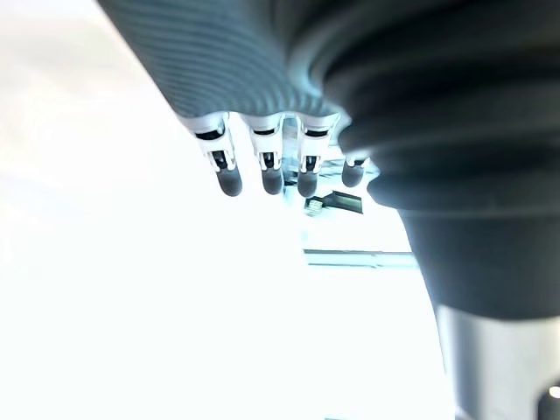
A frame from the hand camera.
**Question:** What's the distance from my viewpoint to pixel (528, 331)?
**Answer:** ~6.2cm

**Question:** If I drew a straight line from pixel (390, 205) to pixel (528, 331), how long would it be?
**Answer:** ~4.3cm

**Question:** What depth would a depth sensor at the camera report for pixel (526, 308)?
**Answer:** ~6.1cm

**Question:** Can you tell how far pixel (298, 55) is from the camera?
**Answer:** ~6.5cm

